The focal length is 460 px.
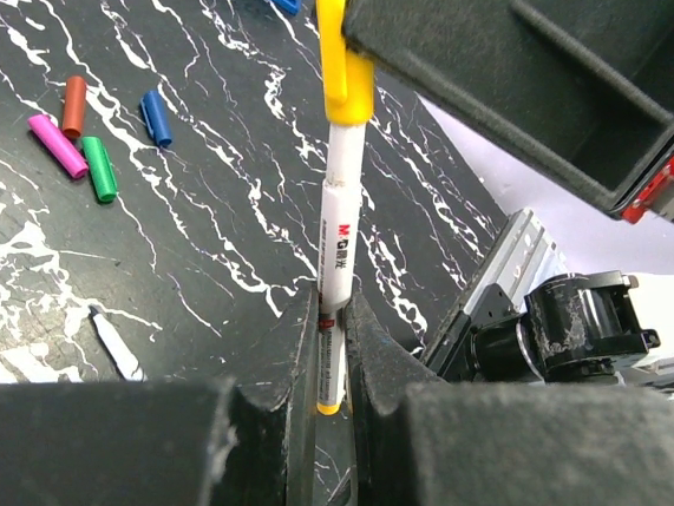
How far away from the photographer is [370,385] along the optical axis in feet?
0.252

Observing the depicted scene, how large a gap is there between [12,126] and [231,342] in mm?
188

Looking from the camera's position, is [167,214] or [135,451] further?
[167,214]

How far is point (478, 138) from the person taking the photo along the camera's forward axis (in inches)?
24.61

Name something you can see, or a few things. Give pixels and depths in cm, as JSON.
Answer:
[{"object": "yellow pen cap", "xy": [344, 65], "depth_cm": 9.3}, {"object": "white pen", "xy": [337, 242], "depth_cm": 12.3}]

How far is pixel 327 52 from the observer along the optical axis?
9.2 cm

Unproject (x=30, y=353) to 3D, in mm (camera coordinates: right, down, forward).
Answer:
(-157, 51, 236)

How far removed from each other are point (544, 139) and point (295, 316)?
7.6 cm

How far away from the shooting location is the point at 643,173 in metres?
0.111

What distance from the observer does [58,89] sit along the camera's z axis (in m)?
0.302

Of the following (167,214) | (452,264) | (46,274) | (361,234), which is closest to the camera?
(46,274)

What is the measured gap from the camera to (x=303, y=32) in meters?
0.504

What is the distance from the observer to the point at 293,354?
9.3 centimetres

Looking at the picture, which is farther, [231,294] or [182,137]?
[182,137]

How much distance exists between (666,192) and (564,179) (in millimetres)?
27

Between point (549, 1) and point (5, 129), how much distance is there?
0.985 ft

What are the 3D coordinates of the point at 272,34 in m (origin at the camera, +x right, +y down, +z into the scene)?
(-0.066, -0.223, 0.468)

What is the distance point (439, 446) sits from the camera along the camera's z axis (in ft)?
0.106
